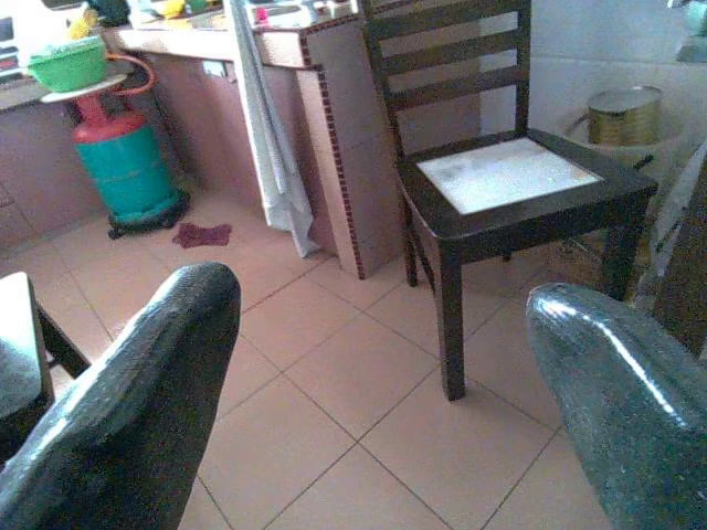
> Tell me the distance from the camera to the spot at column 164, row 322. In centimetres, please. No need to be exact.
7
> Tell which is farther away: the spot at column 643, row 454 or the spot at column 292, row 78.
spot at column 292, row 78
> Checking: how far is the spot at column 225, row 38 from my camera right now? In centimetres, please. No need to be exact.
117
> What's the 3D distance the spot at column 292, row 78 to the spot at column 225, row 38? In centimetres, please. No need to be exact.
25
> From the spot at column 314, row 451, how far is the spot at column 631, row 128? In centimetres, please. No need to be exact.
99
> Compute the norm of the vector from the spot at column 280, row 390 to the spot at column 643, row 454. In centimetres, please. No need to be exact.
107
